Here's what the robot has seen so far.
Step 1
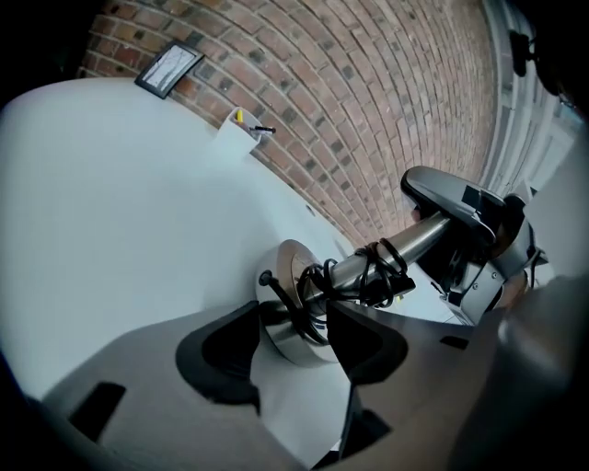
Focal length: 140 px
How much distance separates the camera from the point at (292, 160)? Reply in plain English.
Its depth is about 0.450 metres.
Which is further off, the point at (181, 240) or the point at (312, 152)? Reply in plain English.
The point at (312, 152) lies farther out.
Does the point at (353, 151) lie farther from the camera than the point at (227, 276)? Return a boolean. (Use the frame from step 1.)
true
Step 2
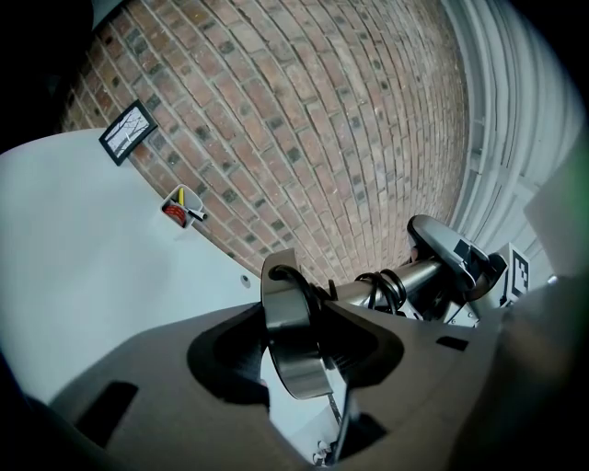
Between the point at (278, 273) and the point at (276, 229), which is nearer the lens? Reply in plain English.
The point at (278, 273) is the nearer one.
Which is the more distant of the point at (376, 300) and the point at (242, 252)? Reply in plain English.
The point at (242, 252) is the more distant one.
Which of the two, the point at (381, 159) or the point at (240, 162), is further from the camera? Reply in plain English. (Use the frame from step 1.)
That's the point at (381, 159).
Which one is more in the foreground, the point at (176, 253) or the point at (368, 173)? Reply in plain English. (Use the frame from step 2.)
Going with the point at (176, 253).
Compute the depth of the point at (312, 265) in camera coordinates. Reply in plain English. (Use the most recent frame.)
It's 0.728 metres away.
